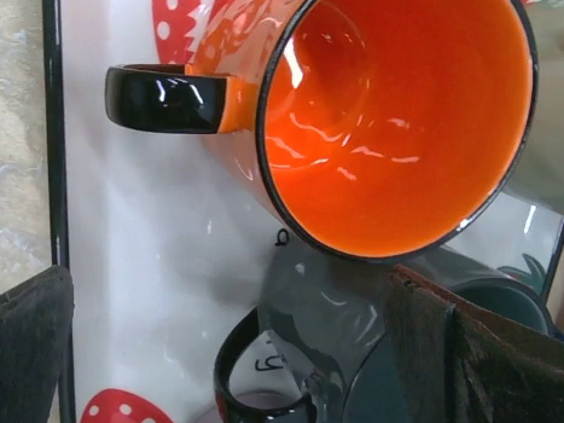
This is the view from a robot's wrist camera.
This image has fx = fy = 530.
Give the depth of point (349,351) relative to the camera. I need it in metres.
around 0.175 m
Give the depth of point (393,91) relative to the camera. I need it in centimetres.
around 20.4 cm
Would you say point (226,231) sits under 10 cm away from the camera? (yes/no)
no
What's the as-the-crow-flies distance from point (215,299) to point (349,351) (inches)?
around 3.3 in
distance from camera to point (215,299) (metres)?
around 0.241 m
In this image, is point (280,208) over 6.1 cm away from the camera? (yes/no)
yes
